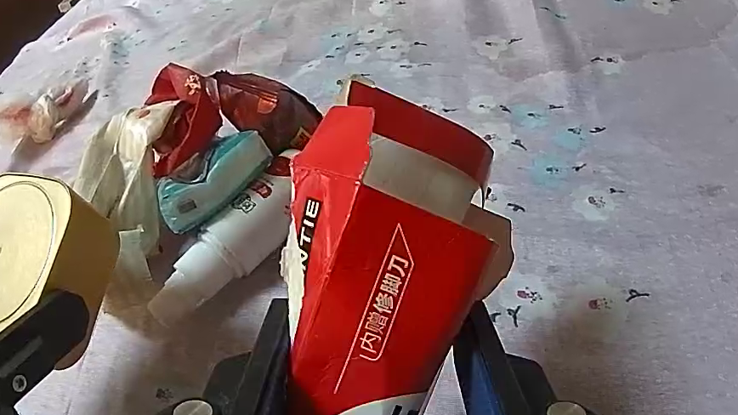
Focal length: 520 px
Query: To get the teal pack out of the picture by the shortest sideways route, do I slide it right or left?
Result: Left.
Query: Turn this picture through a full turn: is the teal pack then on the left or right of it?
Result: Left.
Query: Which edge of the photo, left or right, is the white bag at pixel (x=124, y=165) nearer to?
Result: Left.
